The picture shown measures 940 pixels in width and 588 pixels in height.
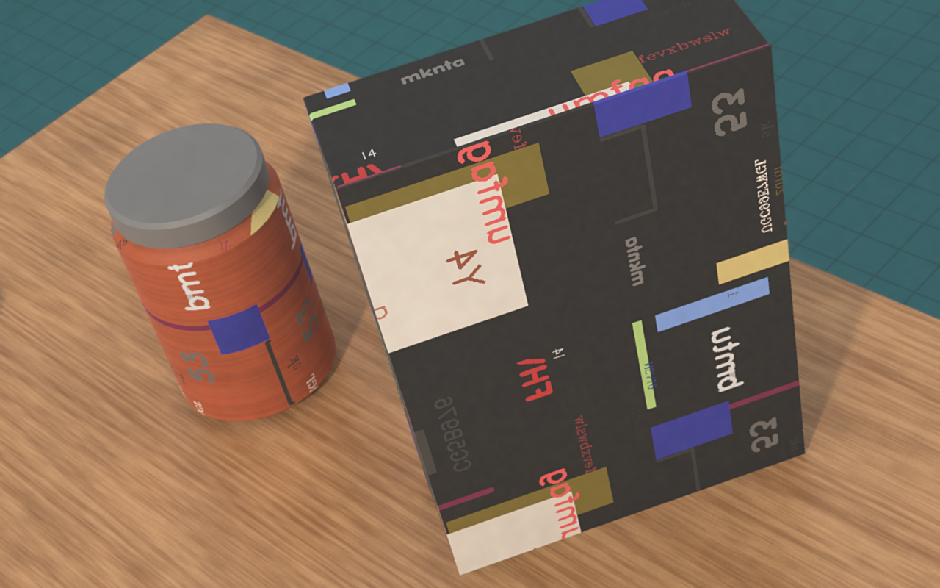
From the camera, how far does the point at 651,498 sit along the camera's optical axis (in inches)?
27.71

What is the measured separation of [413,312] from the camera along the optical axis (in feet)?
1.973

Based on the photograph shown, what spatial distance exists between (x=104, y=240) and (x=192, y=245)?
0.221 metres

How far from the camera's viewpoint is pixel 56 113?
267.7cm

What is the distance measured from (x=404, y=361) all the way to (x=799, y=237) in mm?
1578

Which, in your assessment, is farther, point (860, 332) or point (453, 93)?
point (860, 332)

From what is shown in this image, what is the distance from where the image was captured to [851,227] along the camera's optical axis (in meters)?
2.120

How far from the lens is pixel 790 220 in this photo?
2.152 metres

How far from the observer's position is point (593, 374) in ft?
2.122

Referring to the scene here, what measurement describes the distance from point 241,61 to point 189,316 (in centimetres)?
32.7

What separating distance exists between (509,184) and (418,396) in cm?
9.9

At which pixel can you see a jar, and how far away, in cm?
(220, 270), 72.4 cm

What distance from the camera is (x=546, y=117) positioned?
0.563 metres

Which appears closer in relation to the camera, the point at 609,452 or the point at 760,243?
the point at 760,243

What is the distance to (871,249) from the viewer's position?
2.084 m

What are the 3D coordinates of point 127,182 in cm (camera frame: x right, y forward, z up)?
(-15.3, 73.6, 5.0)

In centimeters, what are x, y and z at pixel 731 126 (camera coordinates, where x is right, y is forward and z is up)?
(9.3, 58.7, 6.0)

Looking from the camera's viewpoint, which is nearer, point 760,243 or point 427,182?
point 427,182
